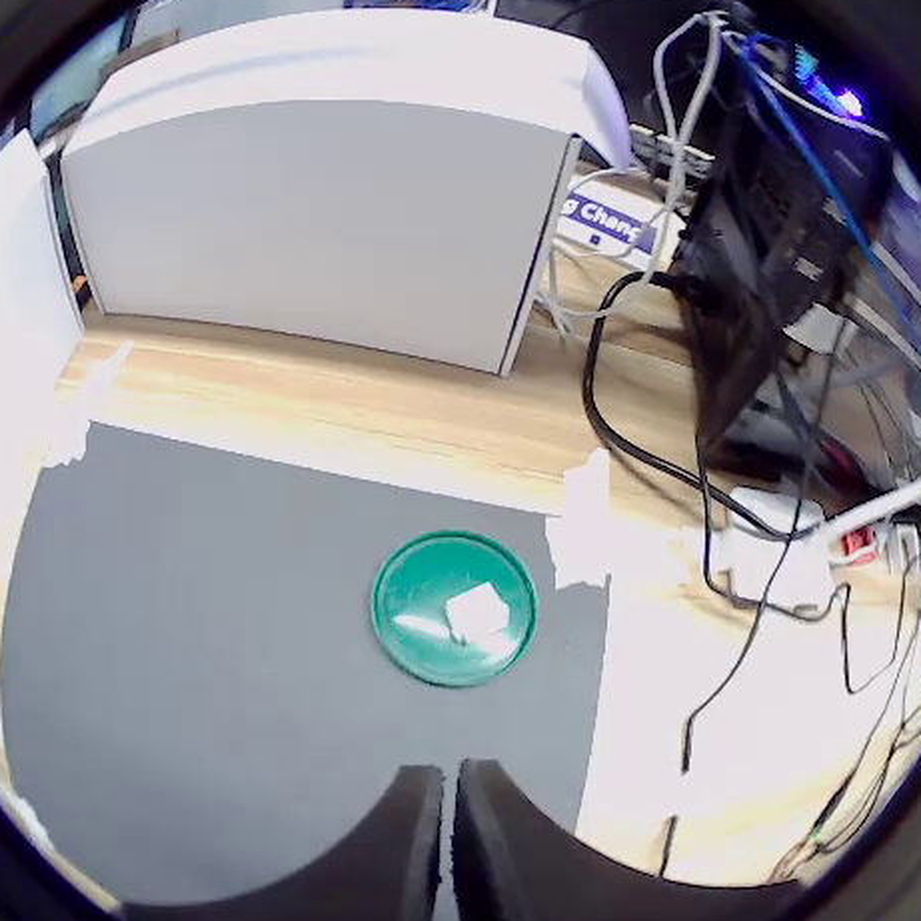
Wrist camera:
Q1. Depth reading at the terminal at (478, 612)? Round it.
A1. 29 cm

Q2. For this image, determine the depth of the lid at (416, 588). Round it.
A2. 29 cm

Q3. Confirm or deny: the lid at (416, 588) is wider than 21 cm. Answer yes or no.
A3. no

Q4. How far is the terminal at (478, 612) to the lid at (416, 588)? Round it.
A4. 3 cm

